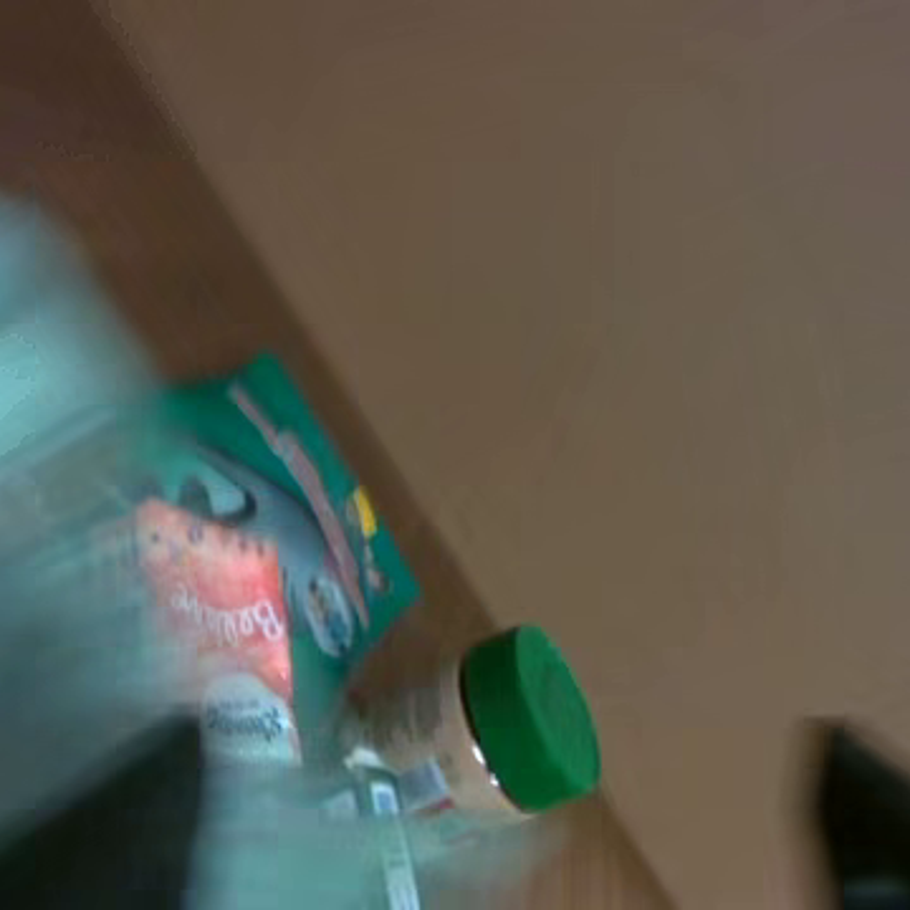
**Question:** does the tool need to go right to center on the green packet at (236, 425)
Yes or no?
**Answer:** no

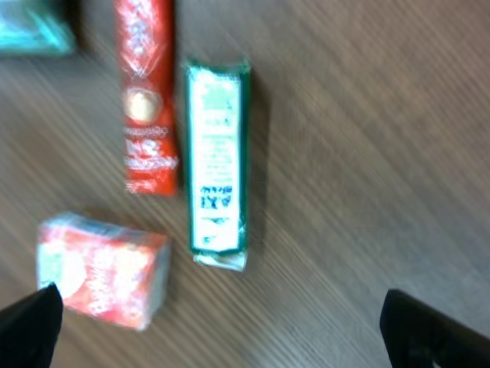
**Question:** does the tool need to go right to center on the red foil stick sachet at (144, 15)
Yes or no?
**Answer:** no

